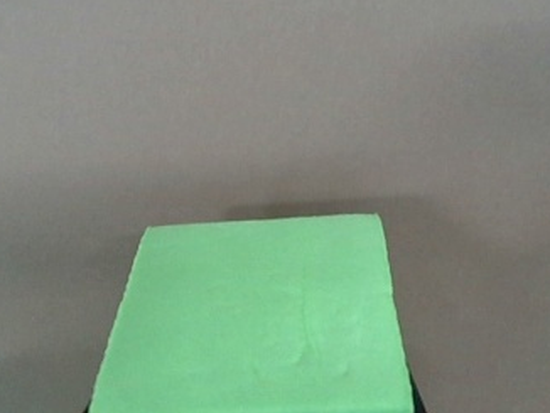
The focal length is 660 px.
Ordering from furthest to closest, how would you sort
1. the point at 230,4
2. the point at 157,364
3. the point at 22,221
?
the point at 22,221 → the point at 230,4 → the point at 157,364

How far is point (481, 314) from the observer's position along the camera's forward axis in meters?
0.204

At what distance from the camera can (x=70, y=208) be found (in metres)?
0.199

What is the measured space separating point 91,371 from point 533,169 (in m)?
0.151

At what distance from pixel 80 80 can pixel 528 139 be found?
0.131 m

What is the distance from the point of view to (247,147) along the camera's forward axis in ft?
0.627

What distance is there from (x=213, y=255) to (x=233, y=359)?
3.6 cm

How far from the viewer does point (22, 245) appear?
8.03 inches

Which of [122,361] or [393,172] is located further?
[393,172]

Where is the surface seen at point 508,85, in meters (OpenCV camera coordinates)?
(0.067, -0.035, 0.181)

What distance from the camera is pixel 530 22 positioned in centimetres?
17.5

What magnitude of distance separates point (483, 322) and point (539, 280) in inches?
0.85

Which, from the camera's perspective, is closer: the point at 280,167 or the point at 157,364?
the point at 157,364

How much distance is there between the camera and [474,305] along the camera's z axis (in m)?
0.203

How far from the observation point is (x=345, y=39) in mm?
180

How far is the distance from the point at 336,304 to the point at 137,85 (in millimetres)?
89

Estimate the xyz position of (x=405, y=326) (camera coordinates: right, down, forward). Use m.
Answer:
(0.041, 0.037, 0.206)

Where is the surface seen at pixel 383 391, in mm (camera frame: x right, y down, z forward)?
(20, 33, 120)

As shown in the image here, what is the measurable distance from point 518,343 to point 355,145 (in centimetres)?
8.3

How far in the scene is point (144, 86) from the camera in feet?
0.613

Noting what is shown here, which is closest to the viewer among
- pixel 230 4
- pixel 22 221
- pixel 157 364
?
pixel 157 364

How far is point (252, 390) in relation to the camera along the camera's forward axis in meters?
0.123
